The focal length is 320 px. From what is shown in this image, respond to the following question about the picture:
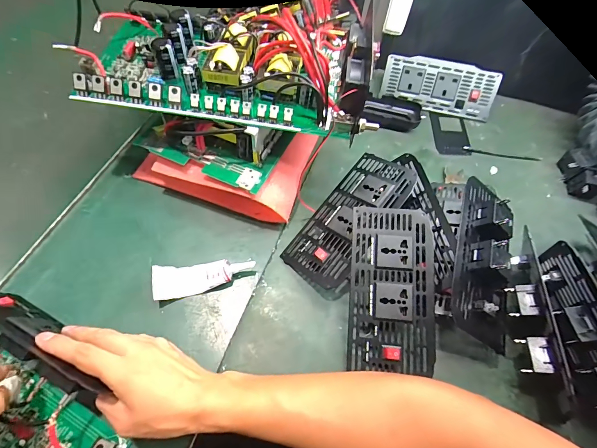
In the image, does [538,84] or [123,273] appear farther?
[538,84]

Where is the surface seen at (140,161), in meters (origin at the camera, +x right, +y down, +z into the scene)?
(-0.239, -0.095, 0.480)

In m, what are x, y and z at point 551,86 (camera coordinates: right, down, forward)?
(0.437, -0.237, 0.550)

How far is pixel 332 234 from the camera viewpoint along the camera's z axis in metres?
0.400

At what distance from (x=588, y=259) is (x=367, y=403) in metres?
0.348

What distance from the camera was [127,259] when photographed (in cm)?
40.4

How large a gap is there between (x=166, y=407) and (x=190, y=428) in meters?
0.030

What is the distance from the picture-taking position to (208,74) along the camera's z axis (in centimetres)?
38.0

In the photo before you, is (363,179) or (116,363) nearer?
(116,363)

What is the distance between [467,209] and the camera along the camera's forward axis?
37.0 centimetres

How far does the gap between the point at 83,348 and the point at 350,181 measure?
0.347 metres

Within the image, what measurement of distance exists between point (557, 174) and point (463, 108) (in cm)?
17.9

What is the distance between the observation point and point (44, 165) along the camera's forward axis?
0.487m

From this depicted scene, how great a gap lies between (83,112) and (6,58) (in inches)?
8.15

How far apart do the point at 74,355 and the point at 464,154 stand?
1.844ft

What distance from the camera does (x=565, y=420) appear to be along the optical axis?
1.063 ft

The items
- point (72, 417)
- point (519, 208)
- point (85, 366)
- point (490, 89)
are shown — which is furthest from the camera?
point (490, 89)

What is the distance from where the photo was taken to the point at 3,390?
0.267 meters

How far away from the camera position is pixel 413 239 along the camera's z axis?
0.365 m

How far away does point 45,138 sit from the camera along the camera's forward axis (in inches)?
19.89

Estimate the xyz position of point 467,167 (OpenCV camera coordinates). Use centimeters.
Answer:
(26.1, -8.8, 49.2)

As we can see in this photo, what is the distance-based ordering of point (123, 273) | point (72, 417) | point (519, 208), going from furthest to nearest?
point (519, 208) > point (123, 273) > point (72, 417)

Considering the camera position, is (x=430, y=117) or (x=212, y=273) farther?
(x=430, y=117)
